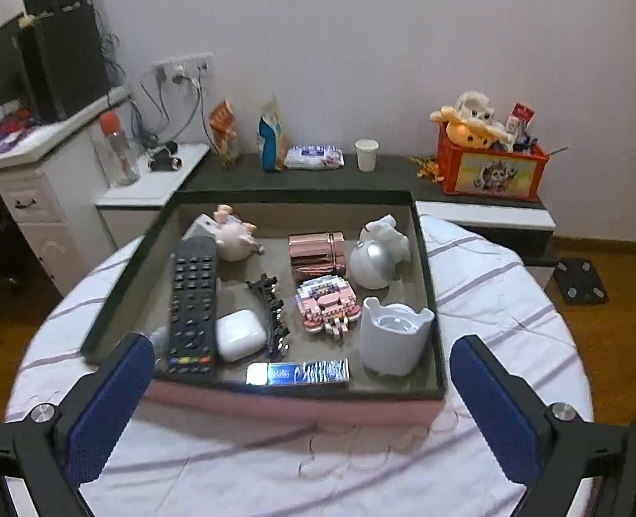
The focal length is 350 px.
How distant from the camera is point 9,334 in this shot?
43.97 inches

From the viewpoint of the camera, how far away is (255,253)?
39.3cm

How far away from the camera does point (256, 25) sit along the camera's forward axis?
3.112 ft

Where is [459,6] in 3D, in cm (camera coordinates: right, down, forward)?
(45.1, -76.3, 82.4)

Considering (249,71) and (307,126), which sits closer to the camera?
(249,71)

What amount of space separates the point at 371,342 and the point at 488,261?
0.629ft

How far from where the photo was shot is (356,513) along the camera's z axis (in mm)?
199

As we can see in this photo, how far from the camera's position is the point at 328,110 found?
3.716 ft

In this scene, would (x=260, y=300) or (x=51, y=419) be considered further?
(x=260, y=300)

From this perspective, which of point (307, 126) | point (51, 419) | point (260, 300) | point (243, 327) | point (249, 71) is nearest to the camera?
point (51, 419)

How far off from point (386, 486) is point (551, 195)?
4.647ft

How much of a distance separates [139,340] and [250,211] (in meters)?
0.318

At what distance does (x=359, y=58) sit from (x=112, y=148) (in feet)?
2.816

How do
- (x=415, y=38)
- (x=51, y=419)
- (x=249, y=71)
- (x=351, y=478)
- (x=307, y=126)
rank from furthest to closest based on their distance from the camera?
(x=307, y=126) > (x=249, y=71) > (x=415, y=38) > (x=351, y=478) > (x=51, y=419)

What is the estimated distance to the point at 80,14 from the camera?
774 millimetres

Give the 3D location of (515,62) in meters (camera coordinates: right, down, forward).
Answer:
(0.666, -0.631, 0.909)

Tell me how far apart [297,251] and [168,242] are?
165 mm

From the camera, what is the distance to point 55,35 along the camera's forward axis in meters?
0.709

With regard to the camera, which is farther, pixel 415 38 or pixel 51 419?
pixel 415 38

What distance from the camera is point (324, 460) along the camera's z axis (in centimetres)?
23.1

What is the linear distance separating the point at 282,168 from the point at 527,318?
97.8 centimetres

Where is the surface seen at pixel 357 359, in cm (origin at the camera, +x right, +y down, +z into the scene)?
(3.4, 8.6, 29.1)

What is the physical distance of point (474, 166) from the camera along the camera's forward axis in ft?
3.111
